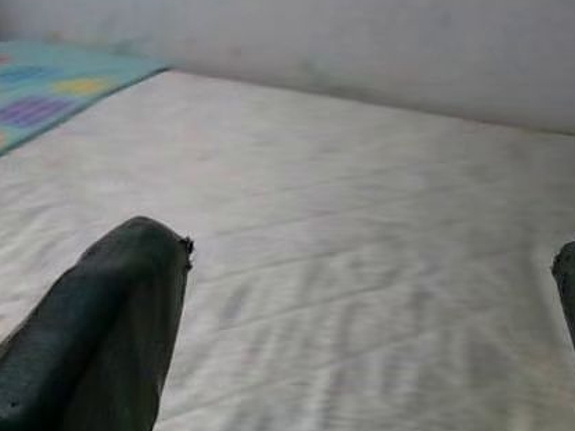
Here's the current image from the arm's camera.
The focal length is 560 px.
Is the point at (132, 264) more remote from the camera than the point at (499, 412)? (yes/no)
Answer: No
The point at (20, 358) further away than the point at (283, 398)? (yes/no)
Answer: No
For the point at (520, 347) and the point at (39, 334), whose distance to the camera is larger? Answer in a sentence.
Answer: I'd go with the point at (520, 347).
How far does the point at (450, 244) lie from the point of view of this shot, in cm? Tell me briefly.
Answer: Somewhere near 82.0 centimetres.
